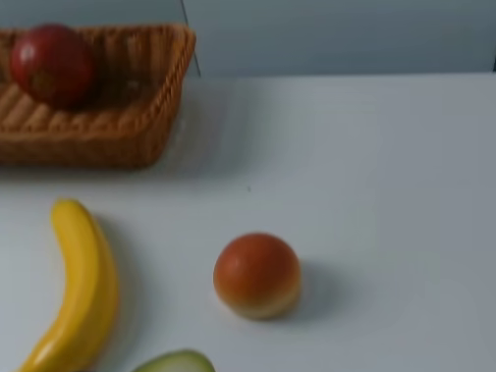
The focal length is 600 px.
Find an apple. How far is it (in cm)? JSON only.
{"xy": [53, 63], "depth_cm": 58.8}
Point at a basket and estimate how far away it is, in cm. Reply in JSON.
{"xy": [121, 127], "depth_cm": 52.3}
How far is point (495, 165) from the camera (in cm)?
54.7
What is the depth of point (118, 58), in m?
0.646
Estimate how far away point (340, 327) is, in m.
0.438
